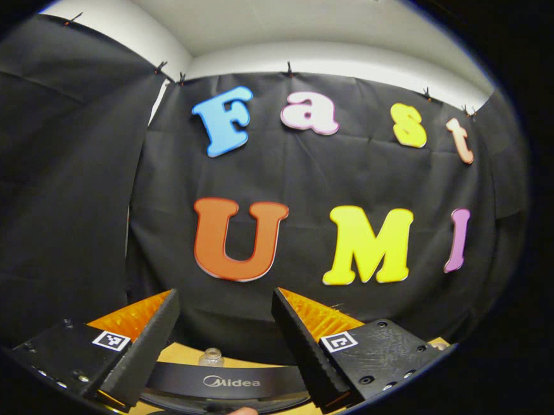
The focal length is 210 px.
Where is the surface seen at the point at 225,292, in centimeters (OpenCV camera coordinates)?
(-16.3, 33.4, 62.0)

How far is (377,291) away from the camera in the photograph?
621 millimetres

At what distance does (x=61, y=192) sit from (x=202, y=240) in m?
0.549

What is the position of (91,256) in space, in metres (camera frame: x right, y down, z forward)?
(-0.633, 0.207, 0.462)

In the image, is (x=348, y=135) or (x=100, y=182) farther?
(x=348, y=135)

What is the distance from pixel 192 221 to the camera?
677mm

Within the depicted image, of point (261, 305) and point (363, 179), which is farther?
point (363, 179)

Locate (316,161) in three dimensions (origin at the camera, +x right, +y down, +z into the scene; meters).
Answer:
(0.150, -0.191, 0.718)

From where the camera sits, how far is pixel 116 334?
55 mm

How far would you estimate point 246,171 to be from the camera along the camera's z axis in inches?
28.10

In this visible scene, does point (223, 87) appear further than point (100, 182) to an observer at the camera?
Yes

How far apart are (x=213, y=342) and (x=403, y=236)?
85.1 cm

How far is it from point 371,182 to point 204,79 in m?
0.946

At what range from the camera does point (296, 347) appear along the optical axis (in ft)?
0.299

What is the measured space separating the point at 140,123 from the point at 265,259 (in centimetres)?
78.8

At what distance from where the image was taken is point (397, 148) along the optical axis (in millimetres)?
717

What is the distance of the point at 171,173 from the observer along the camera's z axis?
687 millimetres

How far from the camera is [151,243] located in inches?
24.88

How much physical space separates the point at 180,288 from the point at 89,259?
364 millimetres

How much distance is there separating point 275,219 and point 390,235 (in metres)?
0.444

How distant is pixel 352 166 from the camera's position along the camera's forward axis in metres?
0.714
